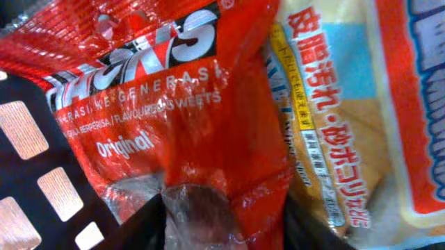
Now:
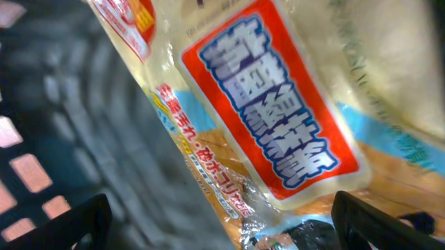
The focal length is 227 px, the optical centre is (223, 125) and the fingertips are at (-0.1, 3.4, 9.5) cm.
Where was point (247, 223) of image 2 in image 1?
[352, 234]
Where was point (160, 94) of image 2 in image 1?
[291, 27]
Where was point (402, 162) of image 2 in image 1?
out of view
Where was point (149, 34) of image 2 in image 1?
out of view
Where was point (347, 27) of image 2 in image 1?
out of view
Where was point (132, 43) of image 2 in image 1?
out of view
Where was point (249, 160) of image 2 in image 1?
[403, 154]
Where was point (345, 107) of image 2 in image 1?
out of view
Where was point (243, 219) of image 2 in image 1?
[348, 229]
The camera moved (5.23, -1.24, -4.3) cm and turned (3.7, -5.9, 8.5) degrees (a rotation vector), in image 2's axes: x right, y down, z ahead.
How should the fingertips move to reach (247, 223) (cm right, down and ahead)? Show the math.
Match in image 1: (352, 234)
Lens distortion: small
Corrected for the turn = (352, 234) rotated by (-3.7, 5.9, -8.5) degrees = (408, 237)
Shift in x = 408 − 247 = 161 px
Pixels from centre = 408 − 223 = 185 px
Depth = (focal length × move right − pixels from centre × move ahead) ÷ shift = (227 × 5.23 − 185 × (-4.3)) ÷ 161 = (1187.21 − (-795.5)) ÷ 161 = 1982.71 ÷ 161 = 12.3 cm
Right of the camera = (x − centre x) × depth ÷ focal length = (247 − 223) × 12.3 ÷ 227 = 1.3 cm
Down from the camera = (y − centre y) × depth ÷ focal length = (223 − 125) × 12.3 ÷ 227 = 5.3 cm
From the fingertips = (right, down, depth) − fingertips = (1.3, 5.3, 12.3) − (-0.1, 3.4, 9.5) = (1.4, 1.9, 2.8) cm
Between the fingers? no
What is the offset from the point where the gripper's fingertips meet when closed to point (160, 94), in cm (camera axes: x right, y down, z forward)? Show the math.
Match in image 1: (291, 27)
Lens distortion: small
Corrected for the turn = (291, 27) rotated by (-3.7, 5.9, -8.5) degrees = (301, 30)
Shift in x = 301 − 160 = 141 px
Pixels from centre = 301 − 223 = 78 px
Depth = (focal length × move right − pixels from centre × move ahead) ÷ shift = (227 × 5.23 − 78 × (-4.3)) ÷ 141 = (1187.21 − (-335.4)) ÷ 141 = 1522.61 ÷ 141 = 10.8 cm
Right of the camera = (x − centre x) × depth ÷ focal length = (160 − 223) × 10.8 ÷ 227 = -3.0 cm
Down from the camera = (y − centre y) × depth ÷ focal length = (94 − 125) × 10.8 ÷ 227 = -1.5 cm
From the fingertips = (right, down, depth) − fingertips = (-3.0, -1.5, 10.8) − (-0.1, 3.4, 9.5) = (-2.9, -4.9, 1.3) cm
Between the fingers? no
